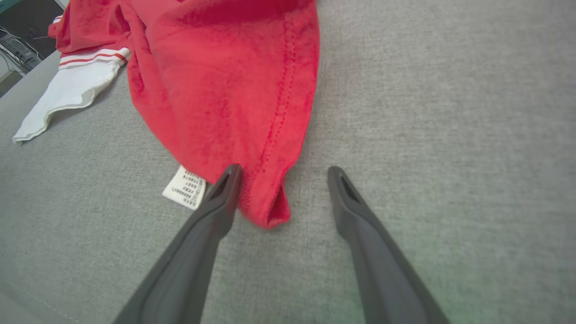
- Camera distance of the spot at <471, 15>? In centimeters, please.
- 11.9 centimetres
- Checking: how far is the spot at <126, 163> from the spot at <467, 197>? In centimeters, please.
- 17.9 centimetres
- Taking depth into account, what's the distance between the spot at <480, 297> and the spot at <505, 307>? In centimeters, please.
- 0.7 centimetres
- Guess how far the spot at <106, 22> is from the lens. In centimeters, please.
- 24.5 centimetres
